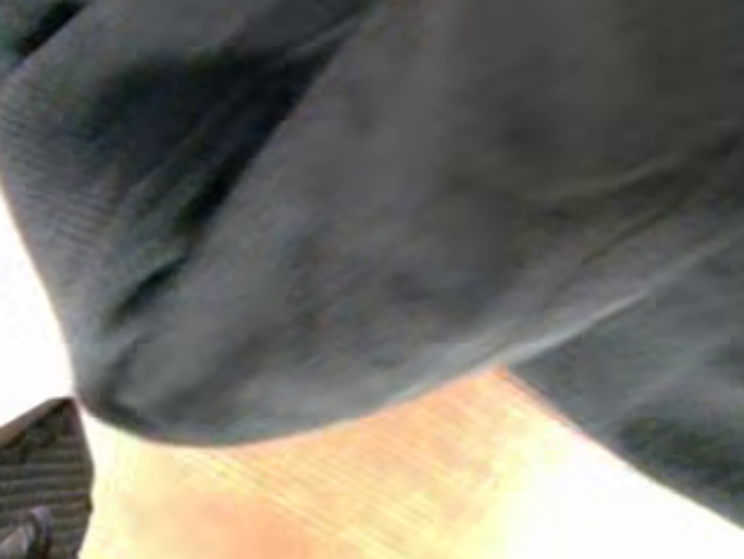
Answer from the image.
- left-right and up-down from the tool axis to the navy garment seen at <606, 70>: right: 24 mm, up: 40 mm
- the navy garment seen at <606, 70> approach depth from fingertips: 1 inch
